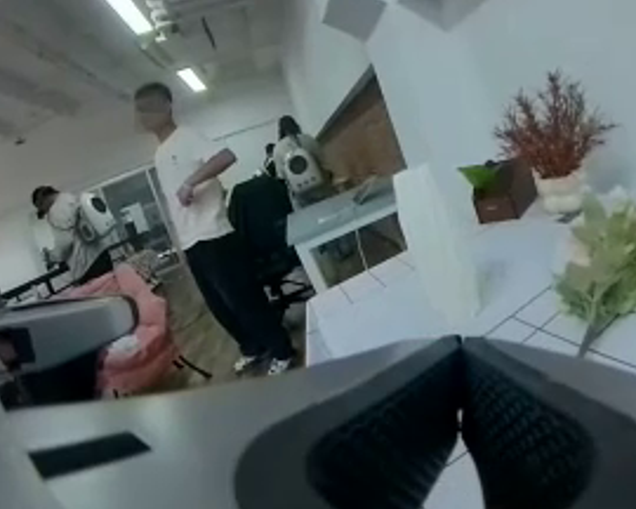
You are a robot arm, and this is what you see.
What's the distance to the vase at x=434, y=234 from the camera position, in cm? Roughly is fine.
42
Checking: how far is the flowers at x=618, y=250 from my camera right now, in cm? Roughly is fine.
26
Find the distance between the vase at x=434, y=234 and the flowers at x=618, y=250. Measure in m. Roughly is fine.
0.21
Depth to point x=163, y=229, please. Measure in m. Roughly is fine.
6.81
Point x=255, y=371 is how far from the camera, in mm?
2353
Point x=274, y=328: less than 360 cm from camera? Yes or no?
yes
